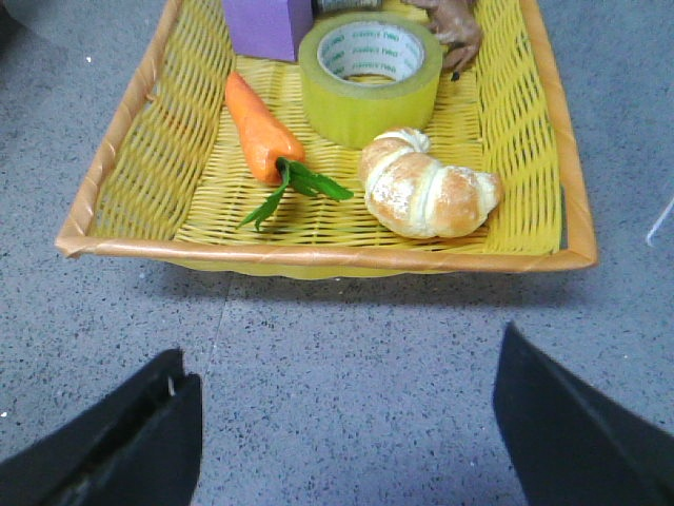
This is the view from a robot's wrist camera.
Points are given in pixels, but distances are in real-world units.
Distance of the spot at pixel column 281, row 216 relative to the spot at pixel column 249, row 395?
=> 12.5 cm
Please tell me the depth of the spot at pixel column 133, row 425 as seen from the camera.
=> 8.5 cm
Tell me the distance from the camera to the spot at pixel column 281, row 216.
=> 36.9 cm
I'm trying to figure out how much farther back the spot at pixel column 401, row 472 is than the spot at pixel column 538, row 427. Any idea?
=> 19.1 cm
Is the camera closer to the spot at pixel column 184, row 229 than to the spot at pixel column 249, row 395?
=> no
